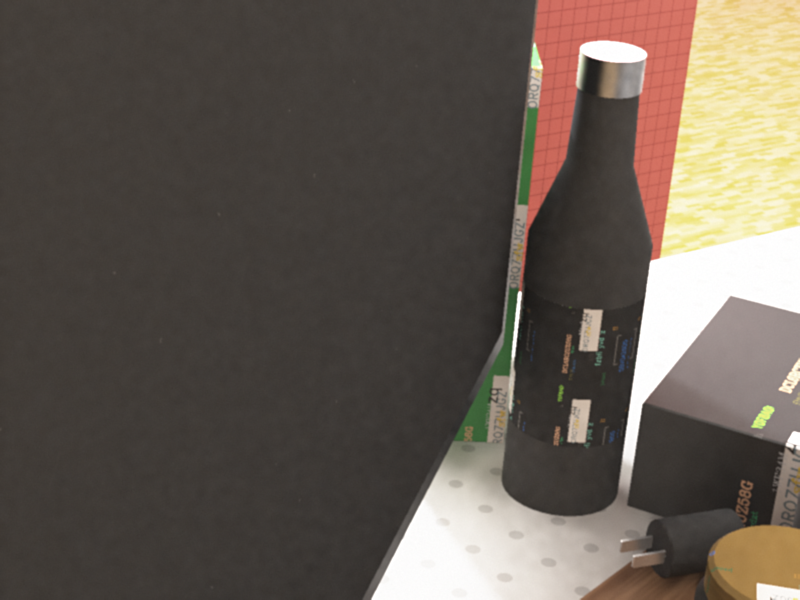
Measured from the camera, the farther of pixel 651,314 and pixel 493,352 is pixel 651,314.
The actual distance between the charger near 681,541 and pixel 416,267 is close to 24.3 centimeters.
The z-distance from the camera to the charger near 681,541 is 78.0 centimeters.
